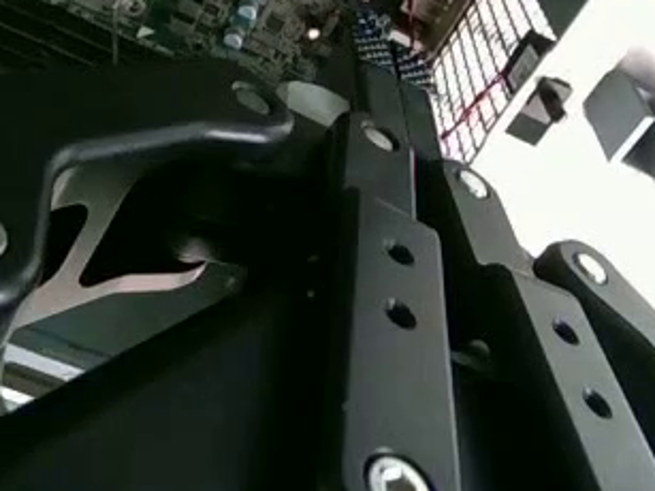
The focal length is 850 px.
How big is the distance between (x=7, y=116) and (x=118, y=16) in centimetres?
28.9

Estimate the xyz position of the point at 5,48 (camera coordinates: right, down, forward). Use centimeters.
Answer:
(-14.4, -8.8, 36.5)

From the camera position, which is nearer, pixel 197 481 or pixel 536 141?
pixel 197 481

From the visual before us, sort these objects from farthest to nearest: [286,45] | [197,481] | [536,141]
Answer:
1. [286,45]
2. [536,141]
3. [197,481]

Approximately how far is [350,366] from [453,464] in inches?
0.45

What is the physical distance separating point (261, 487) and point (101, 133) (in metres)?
0.043

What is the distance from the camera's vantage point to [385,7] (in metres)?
0.345

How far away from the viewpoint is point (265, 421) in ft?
0.246

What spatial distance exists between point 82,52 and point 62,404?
0.327m

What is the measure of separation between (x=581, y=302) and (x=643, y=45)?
310mm

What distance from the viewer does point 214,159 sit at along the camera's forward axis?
0.347 ft

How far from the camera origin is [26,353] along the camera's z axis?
0.272m

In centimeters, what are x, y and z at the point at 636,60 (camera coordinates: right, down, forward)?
(14.3, -8.5, 38.7)

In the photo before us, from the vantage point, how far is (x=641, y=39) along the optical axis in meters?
0.379

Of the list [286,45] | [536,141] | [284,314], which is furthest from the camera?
[286,45]

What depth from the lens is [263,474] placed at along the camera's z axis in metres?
0.070

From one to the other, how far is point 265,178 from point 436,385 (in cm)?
4.3

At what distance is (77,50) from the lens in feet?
1.201

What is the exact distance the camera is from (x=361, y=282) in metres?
0.085

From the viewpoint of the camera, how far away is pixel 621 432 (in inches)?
3.27

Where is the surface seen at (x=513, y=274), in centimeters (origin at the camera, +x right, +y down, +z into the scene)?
(2.2, 0.3, 10.2)

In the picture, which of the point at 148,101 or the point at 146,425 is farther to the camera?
the point at 148,101

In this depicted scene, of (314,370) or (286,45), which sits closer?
(314,370)
